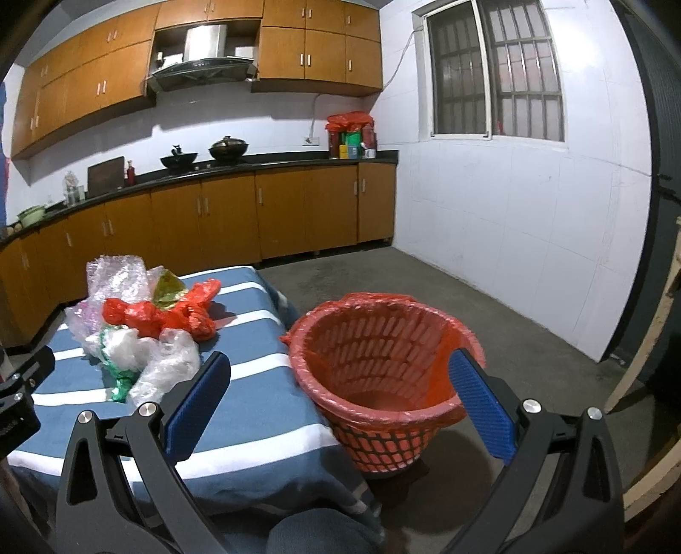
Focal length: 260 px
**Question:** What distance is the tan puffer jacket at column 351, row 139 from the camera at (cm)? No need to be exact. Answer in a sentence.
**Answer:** The camera can't see the tan puffer jacket from here.

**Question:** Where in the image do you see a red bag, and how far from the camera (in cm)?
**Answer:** column 379, row 362, 52 centimetres

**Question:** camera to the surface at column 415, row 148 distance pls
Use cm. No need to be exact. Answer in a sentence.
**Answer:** Its depth is about 181 centimetres.

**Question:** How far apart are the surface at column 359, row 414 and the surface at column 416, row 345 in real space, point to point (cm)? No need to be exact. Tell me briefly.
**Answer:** Around 26 centimetres, point to point.

